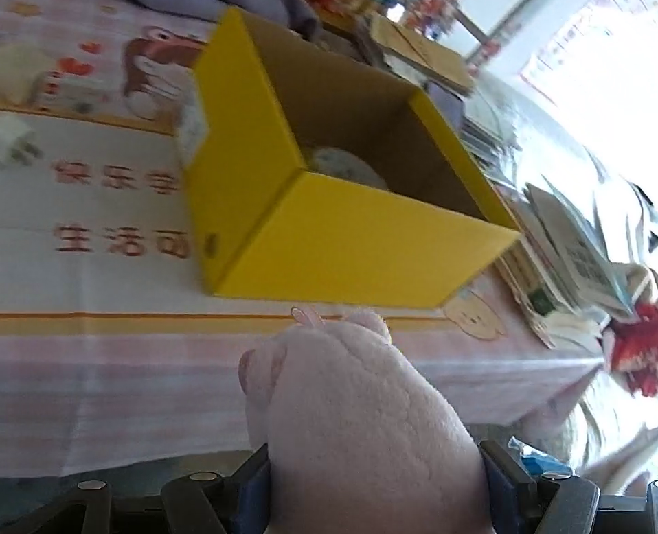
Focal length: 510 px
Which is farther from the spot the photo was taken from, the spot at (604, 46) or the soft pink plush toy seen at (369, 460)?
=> It's the spot at (604, 46).
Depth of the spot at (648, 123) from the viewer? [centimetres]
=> Depth: 171 cm.
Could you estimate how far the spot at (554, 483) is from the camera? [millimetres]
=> That's 92 mm.
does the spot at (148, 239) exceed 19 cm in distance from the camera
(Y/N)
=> Y
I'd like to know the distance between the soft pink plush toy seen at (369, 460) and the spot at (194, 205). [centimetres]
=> It comes to 30 cm.
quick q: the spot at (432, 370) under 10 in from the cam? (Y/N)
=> N
